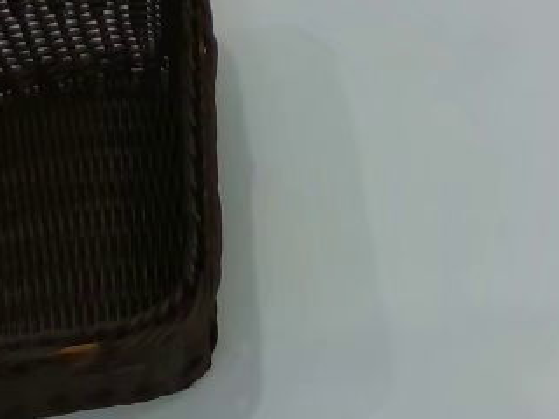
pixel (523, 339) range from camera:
21.2 inches
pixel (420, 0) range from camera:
27.4 inches
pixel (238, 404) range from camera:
20.8 inches
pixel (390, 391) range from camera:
20.7 inches
